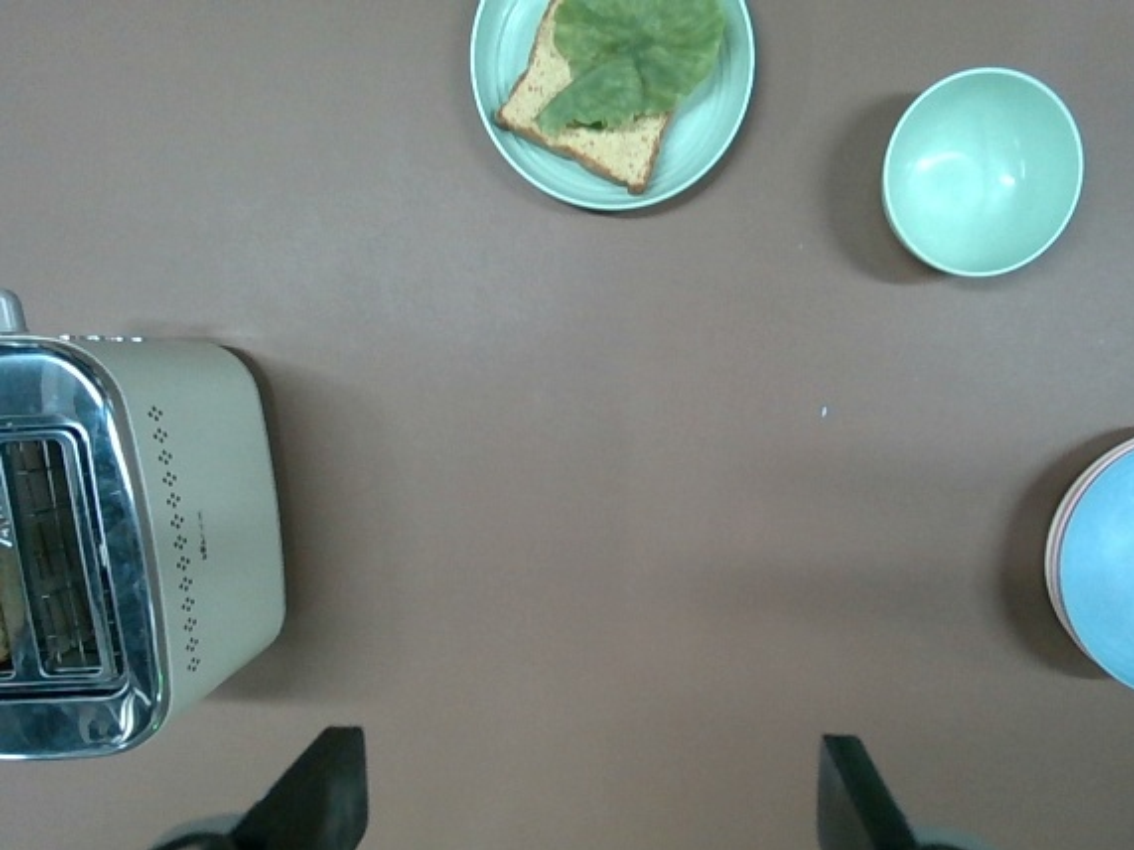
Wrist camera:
(1) At what distance from the camera does the pink plate appear?
[1] 30.2 centimeters
[2] 107.7 centimeters
[3] 57.1 centimeters
[4] 203.3 centimeters
Solution: [3] 57.1 centimeters
(2) At what distance from the camera does the toaster appear?
[1] 43.8 centimeters
[2] 30.0 centimeters
Solution: [1] 43.8 centimeters
(3) At what distance from the camera does the green bowl appear?
[1] 99.6 centimeters
[2] 178.6 centimeters
[3] 55.5 centimeters
Solution: [3] 55.5 centimeters
